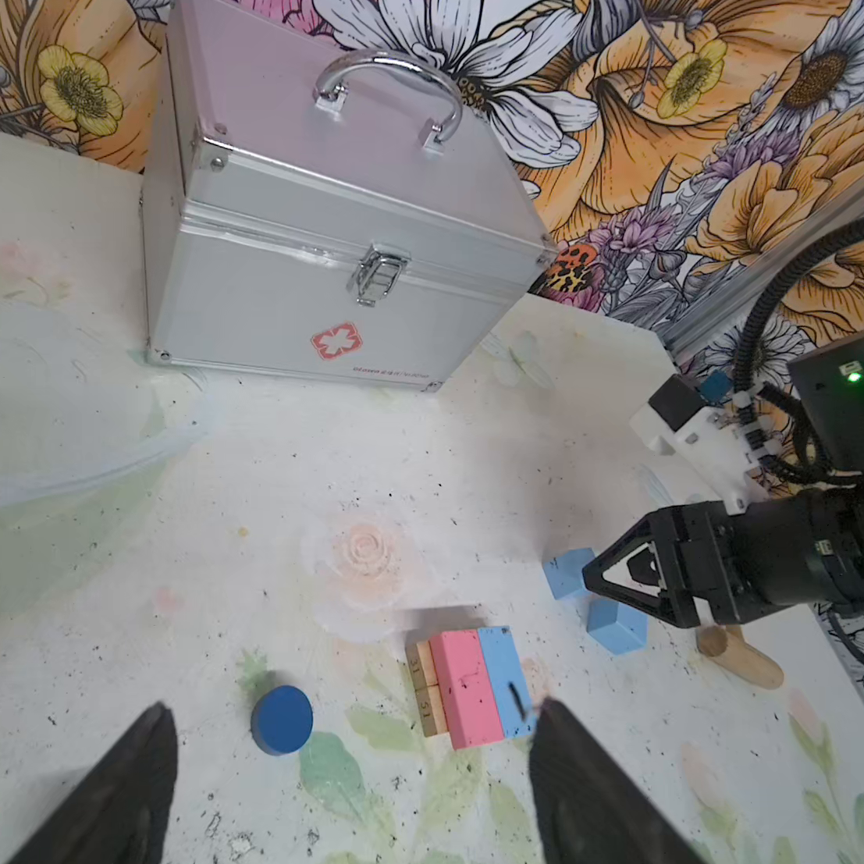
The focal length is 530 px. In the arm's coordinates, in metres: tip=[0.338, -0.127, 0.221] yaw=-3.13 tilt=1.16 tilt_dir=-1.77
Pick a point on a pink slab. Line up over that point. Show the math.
Pink slab: pixel (472, 712)
Where the gripper would land: (158, 819)
Gap right in the picture ~ 0.163 m
Gap up in the picture ~ 0.049 m
Picture right, in the arm's axes = (cos(yaw), sin(yaw)) = (cos(-3.13), sin(-3.13)) = (-1.000, -0.012)
Picture up, in the arm's axes = (-sin(yaw), cos(yaw)) = (0.012, -1.000)
Move = gap right * picture right + gap up * picture up = 0.163 * (-1.000, -0.012) + 0.049 * (0.012, -1.000) = (-0.162, -0.051) m
Goal = tip + move = (0.338, -0.127) + (-0.162, -0.051) = (0.176, -0.178) m
Length of the move = sqrt((-0.162)**2 + (-0.051)**2) = 0.170 m
Lined up before moving (within 0.02 m)? 0.170 >= 0.02, so no
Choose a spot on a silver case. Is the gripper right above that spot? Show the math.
Silver case: pixel (279, 189)
Where the gripper would land: (158, 819)
Gap right in the picture ~ -0.016 m (measured in the arm's xy plane; from this camera angle, the point appears right of the landing spot)
Gap up in the picture ~ 0.247 m
Picture right, in the arm's axes = (cos(yaw), sin(yaw)) = (cos(-3.13), sin(-3.13)) = (-1.000, -0.012)
Picture up, in the arm's axes = (-sin(yaw), cos(yaw)) = (0.012, -1.000)
Move = gap right * picture right + gap up * picture up = -0.016 * (-1.000, -0.012) + 0.247 * (0.012, -1.000) = (0.019, -0.247) m
Goal = tip + move = (0.338, -0.127) + (0.019, -0.247) = (0.357, -0.374) m
Length of the move = sqrt(0.019**2 + (-0.247)**2) = 0.248 m
Lined up (within 0.02 m)? 0.248 >= 0.02, so no
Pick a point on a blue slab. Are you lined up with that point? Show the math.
Blue slab: pixel (503, 666)
Where the gripper would land: (158, 819)
Gap right in the picture ~ 0.191 m
Gap up in the picture ~ 0.076 m
Picture right, in the arm's axes = (cos(yaw), sin(yaw)) = (cos(-3.13), sin(-3.13)) = (-1.000, -0.012)
Picture up, in the arm's axes = (-sin(yaw), cos(yaw)) = (0.012, -1.000)
Move = gap right * picture right + gap up * picture up = 0.191 * (-1.000, -0.012) + 0.076 * (0.012, -1.000) = (-0.190, -0.078) m
Goal = tip + move = (0.338, -0.127) + (-0.190, -0.078) = (0.148, -0.205) m
Length of the move = sqrt((-0.190)**2 + (-0.078)**2) = 0.205 m
Lined up (within 0.02 m)? 0.205 >= 0.02, so no
